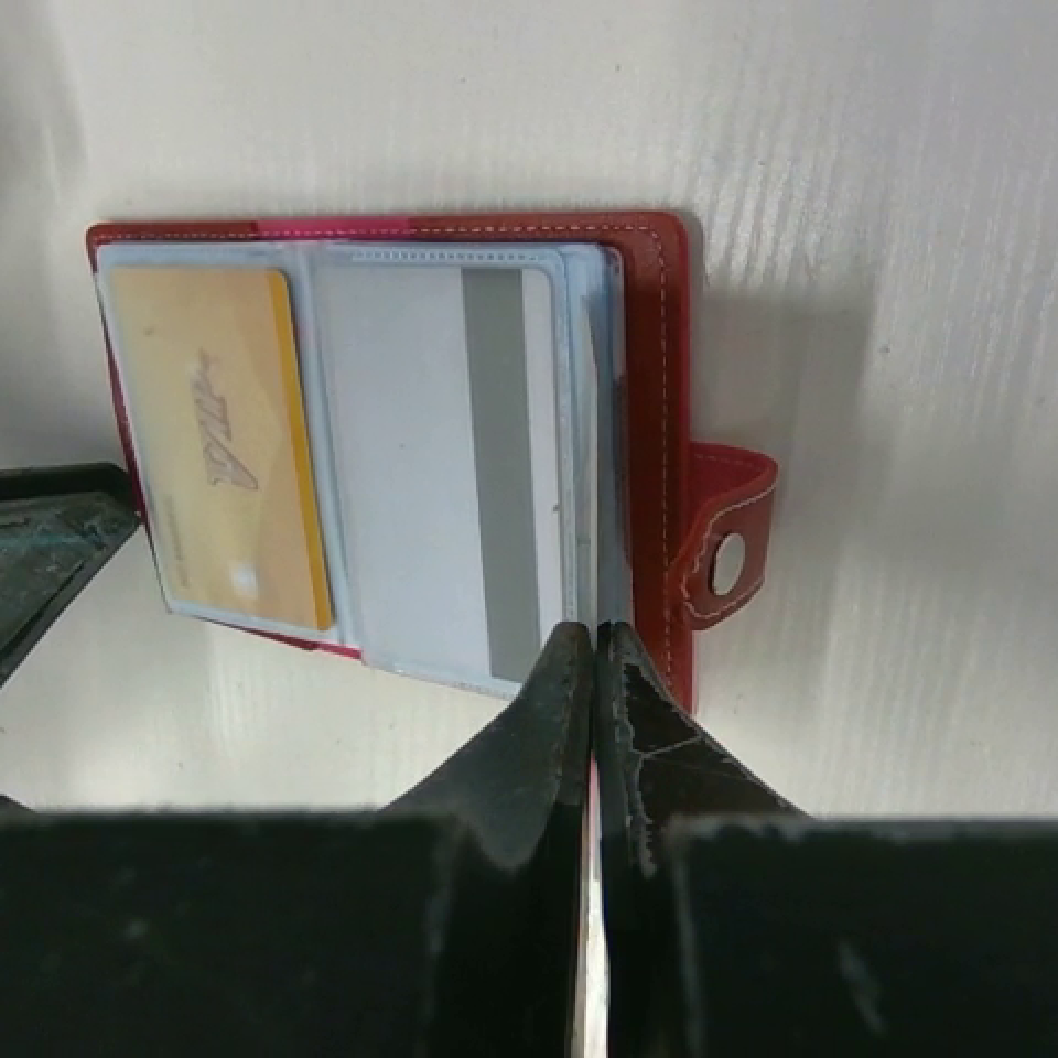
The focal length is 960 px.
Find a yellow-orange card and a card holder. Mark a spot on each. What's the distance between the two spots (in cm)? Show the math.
Yellow-orange card: at (197, 318), depth ≈ 21.6 cm
Card holder: at (664, 497), depth ≈ 17.8 cm
Difference in the image plane ≈ 11.2 cm
Depth difference = 21.6 − 17.8 = 3.8 cm
Total distance = √(difference in the image plane² + depth difference²) = √(11.2² + 3.8²) = 11.8 cm
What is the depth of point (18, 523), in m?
0.23
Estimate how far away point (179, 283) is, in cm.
21.6
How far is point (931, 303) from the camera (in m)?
0.15
